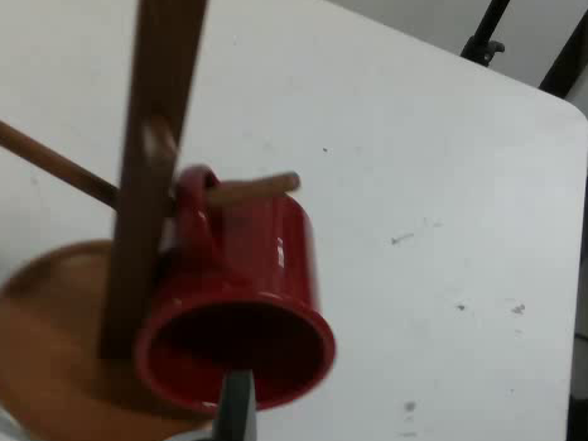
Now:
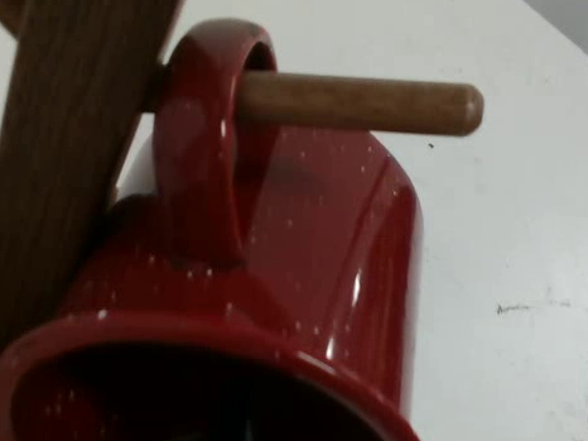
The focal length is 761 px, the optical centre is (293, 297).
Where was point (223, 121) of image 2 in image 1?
[200, 212]
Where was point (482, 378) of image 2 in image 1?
[390, 287]
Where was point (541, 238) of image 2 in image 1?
[411, 187]
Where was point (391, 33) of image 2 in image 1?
[277, 82]
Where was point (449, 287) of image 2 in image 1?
[357, 238]
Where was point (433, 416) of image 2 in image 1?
[364, 317]
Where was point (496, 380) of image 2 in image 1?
[399, 286]
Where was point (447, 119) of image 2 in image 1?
[281, 187]
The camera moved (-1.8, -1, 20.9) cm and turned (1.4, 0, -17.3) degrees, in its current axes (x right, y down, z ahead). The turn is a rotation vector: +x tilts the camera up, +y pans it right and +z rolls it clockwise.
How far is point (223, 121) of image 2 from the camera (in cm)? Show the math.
In image 1: (200, 212)
Lens distortion: small
With the camera's turn undone = (200, 212) rotated by (-1.4, 0, 17.3) degrees = (227, 207)
Parallax in y = 207 - 121 = 86 px
Pixels from centre = 207 - 297 = -90 px
Depth = (focal length · move down - pixels from centre · move ahead) / parallax = (761 · (-1) - (-90) · 20.9) / 86 = (-761 - (-1881)) / 86 = 1120 / 86 = 13.0 cm
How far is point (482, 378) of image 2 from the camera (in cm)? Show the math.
In image 1: (390, 287)
Lens distortion: small
With the camera's turn undone = (390, 287) rotated by (-1.4, 0, 17.3) degrees = (386, 335)
Parallax in x = 386 - 482 = -96 px
Pixels from centre = 386 - 293 = 93 px
Depth = (focal length · move right - pixels from centre · move ahead) / parallax = (761 · (-1.8) - 93 · 20.9) / (-96) = (-1369.8 - 1943.7) / (-96) = -3313.5 / (-96) = 34.5 cm
